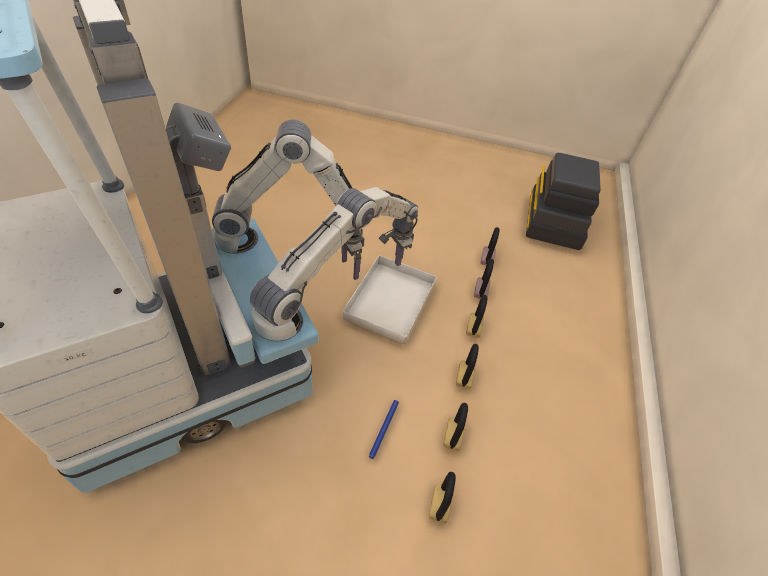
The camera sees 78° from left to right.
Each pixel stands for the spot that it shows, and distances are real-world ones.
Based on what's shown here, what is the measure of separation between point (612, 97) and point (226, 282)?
2.142m

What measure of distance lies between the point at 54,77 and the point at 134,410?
0.767 m

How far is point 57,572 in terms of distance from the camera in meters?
1.189

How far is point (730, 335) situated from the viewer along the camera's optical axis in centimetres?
132.4

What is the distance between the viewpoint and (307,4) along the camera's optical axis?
2.468 metres

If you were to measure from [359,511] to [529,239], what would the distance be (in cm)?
142.4

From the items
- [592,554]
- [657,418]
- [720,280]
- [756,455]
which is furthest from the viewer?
[657,418]

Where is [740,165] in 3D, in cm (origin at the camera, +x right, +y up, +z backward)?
(113.4, 39.0, -150.4)

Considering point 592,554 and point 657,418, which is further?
point 657,418

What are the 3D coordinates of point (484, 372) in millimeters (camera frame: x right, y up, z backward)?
(360, -303, -1693)

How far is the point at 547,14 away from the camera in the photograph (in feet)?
7.241

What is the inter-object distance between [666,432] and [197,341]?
1453 mm

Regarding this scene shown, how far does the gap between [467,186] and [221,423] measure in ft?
5.429

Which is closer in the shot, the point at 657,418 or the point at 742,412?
the point at 742,412

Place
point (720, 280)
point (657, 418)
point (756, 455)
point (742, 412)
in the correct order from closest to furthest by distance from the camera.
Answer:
point (756, 455), point (742, 412), point (720, 280), point (657, 418)

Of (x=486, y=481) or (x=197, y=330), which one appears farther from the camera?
(x=486, y=481)

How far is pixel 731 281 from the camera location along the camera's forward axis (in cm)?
138.7

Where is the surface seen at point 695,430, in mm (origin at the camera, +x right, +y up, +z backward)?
(900, -412, -1366)

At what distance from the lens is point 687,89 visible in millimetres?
2080

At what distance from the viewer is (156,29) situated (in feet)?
6.741

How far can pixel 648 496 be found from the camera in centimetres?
142.3

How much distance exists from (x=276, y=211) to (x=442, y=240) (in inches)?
30.38

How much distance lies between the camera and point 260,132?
259.5cm
